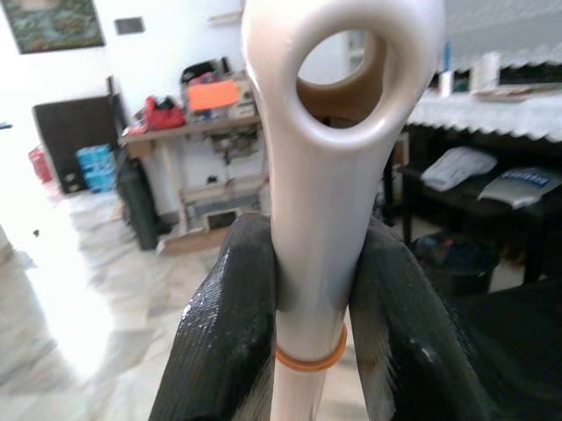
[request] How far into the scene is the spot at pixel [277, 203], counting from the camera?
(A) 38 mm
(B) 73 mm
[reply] B
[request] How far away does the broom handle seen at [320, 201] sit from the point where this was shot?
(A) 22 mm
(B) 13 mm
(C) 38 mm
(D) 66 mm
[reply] D
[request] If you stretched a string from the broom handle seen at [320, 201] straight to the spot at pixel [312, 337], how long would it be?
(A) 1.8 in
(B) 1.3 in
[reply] A
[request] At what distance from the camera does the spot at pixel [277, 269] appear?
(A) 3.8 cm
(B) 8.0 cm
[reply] B
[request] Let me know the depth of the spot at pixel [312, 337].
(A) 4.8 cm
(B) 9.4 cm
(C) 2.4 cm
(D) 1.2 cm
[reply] B
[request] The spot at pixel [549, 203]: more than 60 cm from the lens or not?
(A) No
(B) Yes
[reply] B
